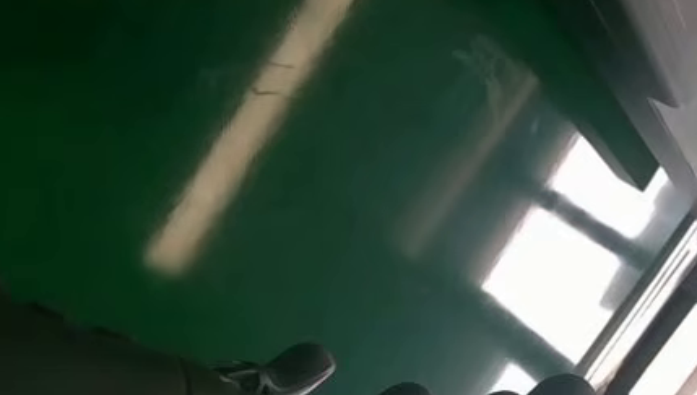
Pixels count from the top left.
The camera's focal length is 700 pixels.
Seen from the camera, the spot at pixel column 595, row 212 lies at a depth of 469 mm.
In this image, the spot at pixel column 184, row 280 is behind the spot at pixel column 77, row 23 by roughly 70 mm.
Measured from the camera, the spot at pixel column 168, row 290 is 279 mm away.
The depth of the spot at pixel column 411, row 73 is 303 mm.
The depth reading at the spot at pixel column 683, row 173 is 455 mm.
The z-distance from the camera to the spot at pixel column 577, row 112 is 396 mm.
